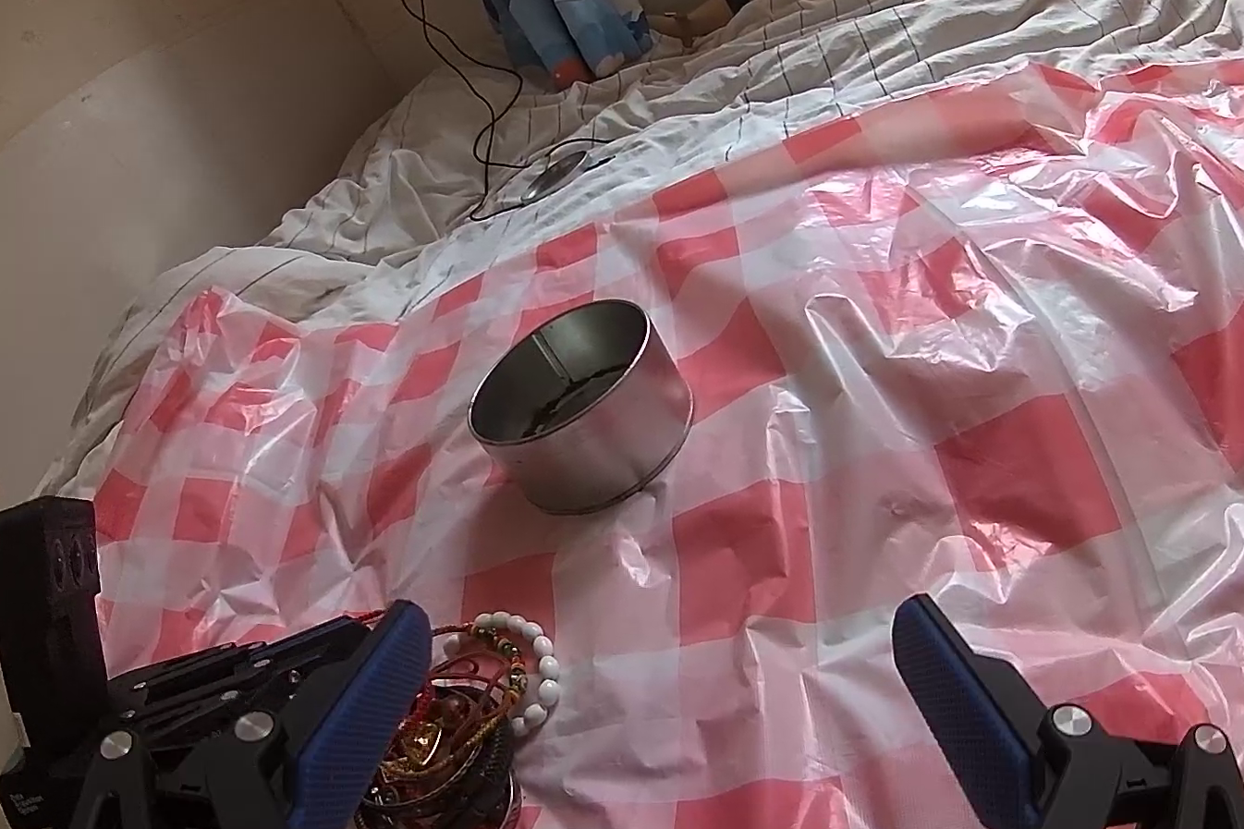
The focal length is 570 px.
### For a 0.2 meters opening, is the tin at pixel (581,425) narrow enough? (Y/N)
Y

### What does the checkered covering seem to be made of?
Shiny thin plastic

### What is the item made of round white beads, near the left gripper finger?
A beaded bracelet

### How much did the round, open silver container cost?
I can't tell from the photo what it cost.

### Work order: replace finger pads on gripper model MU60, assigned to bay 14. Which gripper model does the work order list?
The work order lists gripper model MU60.

